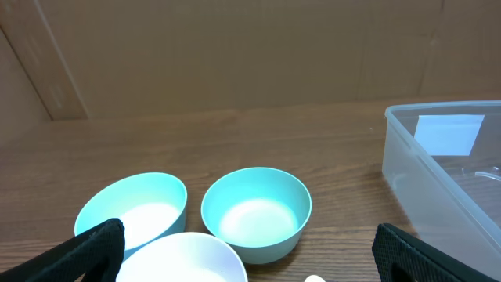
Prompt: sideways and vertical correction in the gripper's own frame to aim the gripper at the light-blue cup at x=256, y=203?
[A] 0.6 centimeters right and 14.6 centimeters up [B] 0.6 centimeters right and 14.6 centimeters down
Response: [B]

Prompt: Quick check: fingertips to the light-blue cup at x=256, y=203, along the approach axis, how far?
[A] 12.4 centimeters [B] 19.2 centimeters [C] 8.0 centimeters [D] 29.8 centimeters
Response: [B]

